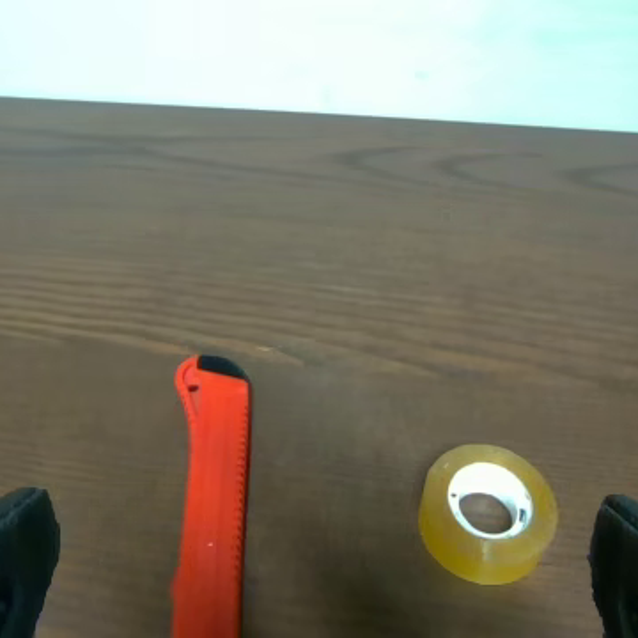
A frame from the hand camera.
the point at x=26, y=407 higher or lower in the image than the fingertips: Higher.
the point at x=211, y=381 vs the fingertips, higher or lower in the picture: Higher.
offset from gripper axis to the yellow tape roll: Right by 66 mm and down by 108 mm.
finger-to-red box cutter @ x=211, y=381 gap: 196 mm.
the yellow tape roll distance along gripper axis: 88 mm.
